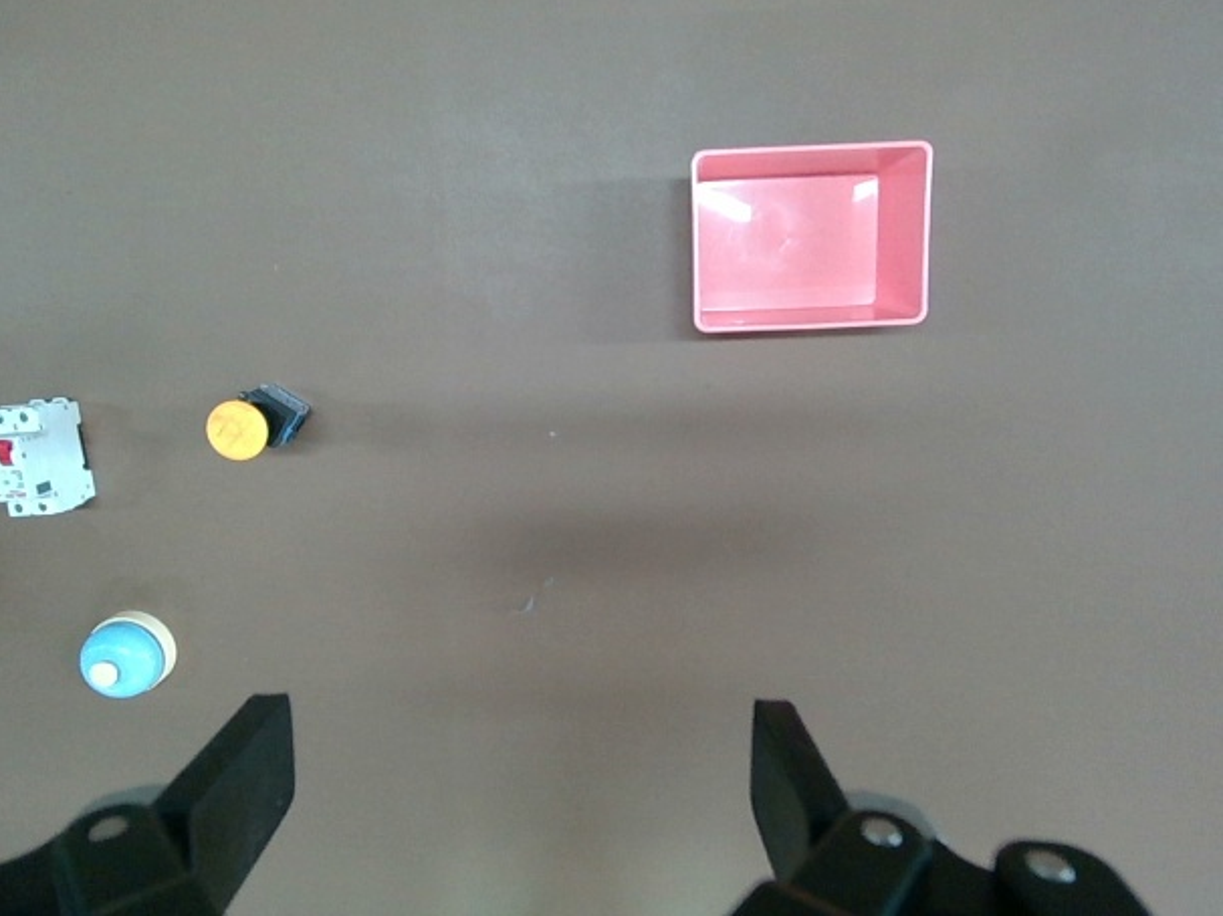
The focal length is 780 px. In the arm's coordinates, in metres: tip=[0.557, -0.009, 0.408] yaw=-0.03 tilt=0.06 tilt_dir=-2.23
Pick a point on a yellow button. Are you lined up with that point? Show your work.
Yellow button: at (239, 426)
Going straight down, the gripper lands at: (581, 424)
Gap right in the picture ≈ -0.217 m
Gap up in the picture ≈ 0.014 m
Picture right, in the arm's axes = (cos(yaw), sin(yaw)) = (cos(-0.03), sin(-0.03)) = (1.000, -0.030)
Picture up, in the arm's axes = (-sin(yaw), cos(yaw)) = (0.030, 1.000)
Move = gap right × picture right + gap up × picture up = -0.217 × (1.000, -0.030) + 0.014 × (0.030, 1.000) = (-0.217, 0.021) m
Target = tip + move = (0.557, -0.009) + (-0.217, 0.021) = (0.340, 0.012) m
Length of the move = √((-0.217)² + 0.021²) = 0.218 m
Lined up (within 0.02 m)? 0.218 ≥ 0.02, so no
